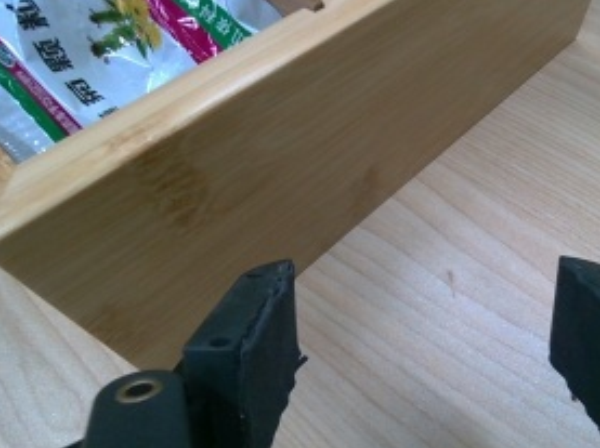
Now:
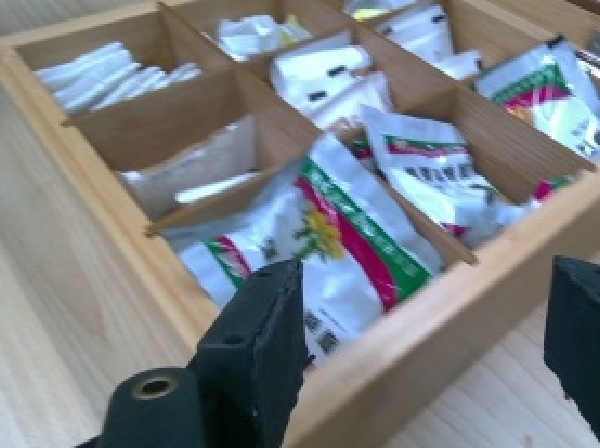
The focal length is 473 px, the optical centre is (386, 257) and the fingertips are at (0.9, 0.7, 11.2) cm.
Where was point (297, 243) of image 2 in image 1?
[98, 29]
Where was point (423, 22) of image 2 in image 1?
out of view
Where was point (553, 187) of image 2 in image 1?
out of view
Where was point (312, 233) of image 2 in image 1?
[123, 19]
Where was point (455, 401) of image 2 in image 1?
[363, 243]
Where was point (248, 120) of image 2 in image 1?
out of view
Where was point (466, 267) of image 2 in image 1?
[308, 13]
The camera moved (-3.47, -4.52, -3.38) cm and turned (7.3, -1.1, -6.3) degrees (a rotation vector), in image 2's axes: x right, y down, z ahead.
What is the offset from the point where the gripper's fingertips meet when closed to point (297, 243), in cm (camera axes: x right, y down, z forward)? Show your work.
In image 1: (98, 29)
Lens distortion: small
With the camera's turn undone = (98, 29) rotated by (-7.3, 1.1, 6.3) degrees = (147, 74)
Shift in y = 74 − 243 = -169 px
Pixels from centre = 74 − 257 = -183 px
Depth = (focal length × move down − pixels from centre × move ahead) ÷ shift = (473 × (-4.52) − (-183) × (-3.38)) ÷ (-169) = (-2137.96 − 618.54) ÷ (-169) = -2756.5 ÷ (-169) = 16.3 cm
Right of the camera = (x − centre x) × depth ÷ focal length = (297 − 386) × 16.3 ÷ 473 = -3.1 cm
Down from the camera = (y − centre y) × depth ÷ focal length = (243 − 257) × 16.3 ÷ 473 = -0.5 cm
From the fingertips = (right, down, depth) − fingertips = (-3.1, -0.5, 16.3) − (0.9, 0.7, 11.2) = (-4.0, -1.2, 5.1) cm
Would closing now pinch that exact spot? no
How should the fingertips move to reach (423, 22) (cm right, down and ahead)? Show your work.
In image 1: out of view, so can't triangulate
Depth ≈ 25.8 cm
Right of the camera = (x − centre x) × depth ÷ focal length = (423 − 386) × 25.8 ÷ 473 = 2.0 cm
Down from the camera = (y − centre y) × depth ÷ focal length = (22 − 257) × 25.8 ÷ 473 = -12.8 cm
From the fingertips = (right, down, depth) − fingertips = (2.0, -12.8, 25.8) − (0.9, 0.7, 11.2) = (1.1, -13.5, 14.6) cm
Would closing now pinch that exact spot? no
